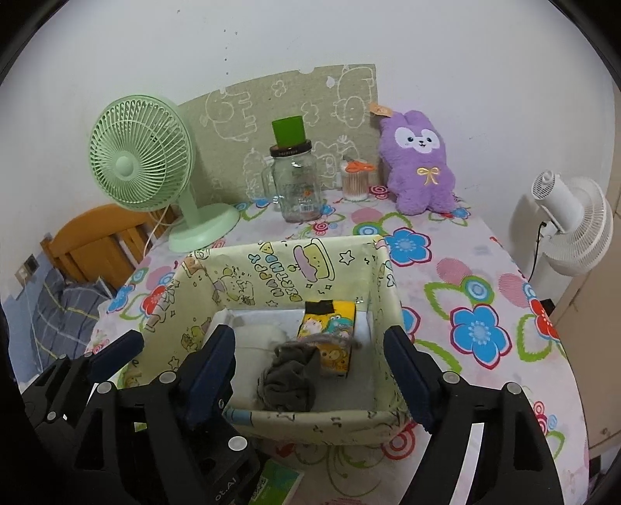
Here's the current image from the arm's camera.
> Which is closer: the surface at (x=319, y=221), the surface at (x=372, y=355)?
The surface at (x=372, y=355)
> Checking: how far is the purple plush rabbit @ (x=418, y=163) from my camera right now, in centimetres?
36.1 centimeters
> How far off is the yellow cartoon pack @ (x=329, y=330) from whoever took this picture, in centimetres?
21.0 centimeters
> Which one is closer up, the surface at (x=349, y=170) or the box @ (x=272, y=422)?
The box @ (x=272, y=422)
> Give me the direct distance from the yellow cartoon pack @ (x=329, y=330) to the green fan @ (x=140, y=159). Measure in centimetres.
35.3 centimeters
> Where along the depth axis is the green fan @ (x=140, y=159), counting from the camera, in centimetres?
26.7 centimeters
> How far back from the lens is the crumpled grey cloth @ (x=287, y=385), in centimetres?
15.9 centimeters
